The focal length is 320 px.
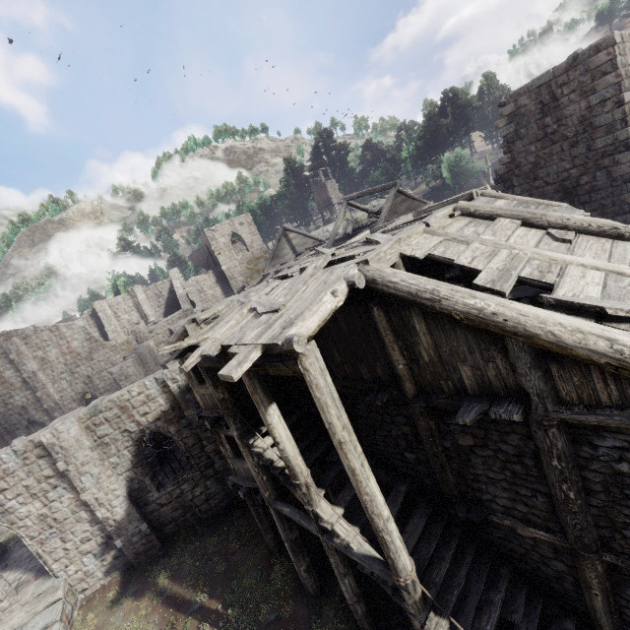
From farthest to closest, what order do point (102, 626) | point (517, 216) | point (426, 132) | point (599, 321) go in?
point (426, 132) → point (102, 626) → point (517, 216) → point (599, 321)

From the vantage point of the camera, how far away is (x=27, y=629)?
12180 mm

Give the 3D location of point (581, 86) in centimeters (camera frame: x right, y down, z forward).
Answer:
(1065, -916, 1260)

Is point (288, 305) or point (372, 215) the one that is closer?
point (288, 305)

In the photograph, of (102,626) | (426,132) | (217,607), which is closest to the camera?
(217,607)

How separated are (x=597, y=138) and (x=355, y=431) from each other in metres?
15.4

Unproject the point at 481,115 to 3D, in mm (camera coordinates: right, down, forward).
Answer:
(36879, -44060, 69625)

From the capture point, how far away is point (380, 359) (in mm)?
7207

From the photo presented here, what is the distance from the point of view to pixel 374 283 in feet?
20.2

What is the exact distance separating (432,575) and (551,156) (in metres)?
17.1

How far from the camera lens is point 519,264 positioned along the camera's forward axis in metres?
6.29

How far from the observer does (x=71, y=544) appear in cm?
1348

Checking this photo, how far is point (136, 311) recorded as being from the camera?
130ft

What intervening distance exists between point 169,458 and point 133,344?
52.5ft

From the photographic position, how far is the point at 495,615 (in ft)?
21.0

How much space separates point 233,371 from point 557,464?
560 centimetres

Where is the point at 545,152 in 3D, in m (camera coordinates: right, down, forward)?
(10.61, -7.49, 14.48)

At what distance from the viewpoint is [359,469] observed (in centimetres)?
571

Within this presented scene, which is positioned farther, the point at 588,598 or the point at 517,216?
the point at 517,216

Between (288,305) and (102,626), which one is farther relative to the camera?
(102,626)

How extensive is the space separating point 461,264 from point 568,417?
10.4 ft

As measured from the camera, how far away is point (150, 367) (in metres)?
26.9

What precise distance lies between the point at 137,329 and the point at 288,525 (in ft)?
90.3
